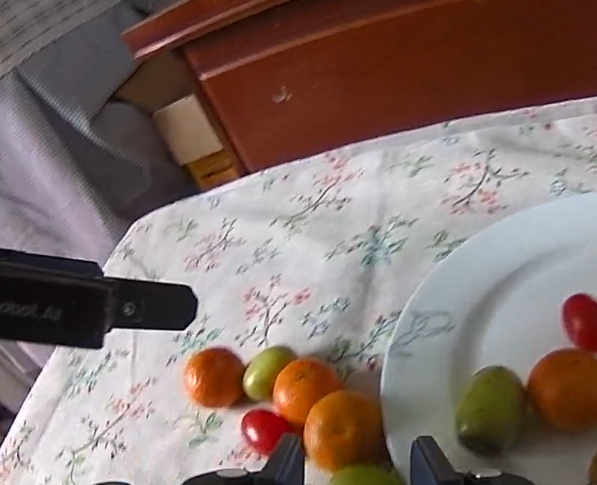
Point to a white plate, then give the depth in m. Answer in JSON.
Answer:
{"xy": [508, 280], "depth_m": 0.252}

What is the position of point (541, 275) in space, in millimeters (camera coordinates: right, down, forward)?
(116, 14, 248)

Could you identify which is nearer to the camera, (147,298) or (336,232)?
(147,298)

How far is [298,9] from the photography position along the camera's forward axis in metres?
0.354

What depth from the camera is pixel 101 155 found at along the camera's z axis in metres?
0.592

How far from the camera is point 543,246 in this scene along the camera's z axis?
0.256 meters

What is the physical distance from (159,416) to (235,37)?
261mm

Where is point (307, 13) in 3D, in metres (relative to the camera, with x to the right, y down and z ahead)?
(0.003, -0.156, 0.355)

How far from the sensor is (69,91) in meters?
0.564

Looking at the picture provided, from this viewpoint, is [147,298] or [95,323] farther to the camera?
[147,298]

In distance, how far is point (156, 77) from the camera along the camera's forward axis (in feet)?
2.156

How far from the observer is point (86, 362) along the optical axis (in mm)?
374

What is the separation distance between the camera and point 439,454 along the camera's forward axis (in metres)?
0.113

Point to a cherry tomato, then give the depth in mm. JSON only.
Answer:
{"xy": [585, 322], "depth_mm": 201}

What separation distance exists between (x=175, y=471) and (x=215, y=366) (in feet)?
0.190

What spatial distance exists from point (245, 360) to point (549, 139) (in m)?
0.240

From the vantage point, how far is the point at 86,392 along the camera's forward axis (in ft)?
1.137

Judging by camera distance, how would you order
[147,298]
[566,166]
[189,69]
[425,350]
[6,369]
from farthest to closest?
[6,369] > [189,69] > [566,166] > [425,350] > [147,298]

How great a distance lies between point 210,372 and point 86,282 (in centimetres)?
11.4
